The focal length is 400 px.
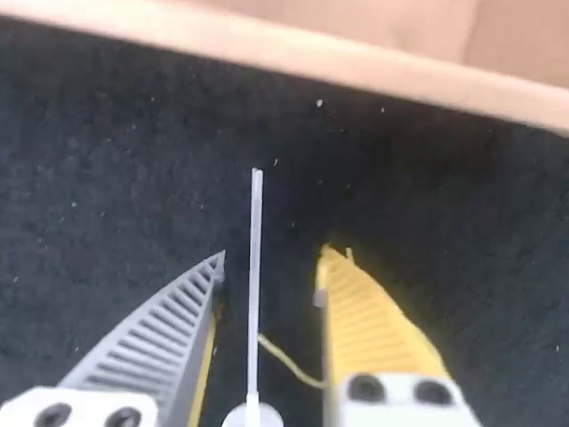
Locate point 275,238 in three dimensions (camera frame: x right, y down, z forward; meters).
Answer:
(0.000, 0.010, 0.142)

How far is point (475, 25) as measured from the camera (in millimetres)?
121

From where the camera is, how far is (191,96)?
125 millimetres

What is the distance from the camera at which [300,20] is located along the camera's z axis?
0.12 metres

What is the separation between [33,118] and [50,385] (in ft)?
0.32

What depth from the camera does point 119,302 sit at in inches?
5.61

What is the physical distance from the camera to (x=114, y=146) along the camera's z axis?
12.6 centimetres

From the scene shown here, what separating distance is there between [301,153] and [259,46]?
0.07 m

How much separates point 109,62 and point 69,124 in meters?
0.02

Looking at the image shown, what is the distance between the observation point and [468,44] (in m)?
0.12

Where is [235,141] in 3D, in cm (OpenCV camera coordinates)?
(-1.3, -2.2, 13.0)

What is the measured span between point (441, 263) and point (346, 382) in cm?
9.0

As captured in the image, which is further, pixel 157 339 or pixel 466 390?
pixel 466 390

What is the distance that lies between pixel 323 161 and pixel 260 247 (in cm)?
3.7

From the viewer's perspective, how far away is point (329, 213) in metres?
0.14

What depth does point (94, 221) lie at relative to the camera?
13.3cm

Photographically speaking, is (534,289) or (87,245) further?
(534,289)

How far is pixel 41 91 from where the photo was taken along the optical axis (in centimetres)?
11.9

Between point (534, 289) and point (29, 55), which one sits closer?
point (29, 55)

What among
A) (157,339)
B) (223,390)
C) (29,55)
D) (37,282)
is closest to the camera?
(157,339)

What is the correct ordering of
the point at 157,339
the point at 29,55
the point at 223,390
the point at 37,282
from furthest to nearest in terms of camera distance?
the point at 223,390, the point at 37,282, the point at 29,55, the point at 157,339

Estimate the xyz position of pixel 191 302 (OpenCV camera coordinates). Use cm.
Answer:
(-2.2, 2.4, 10.6)

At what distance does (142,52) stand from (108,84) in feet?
0.05
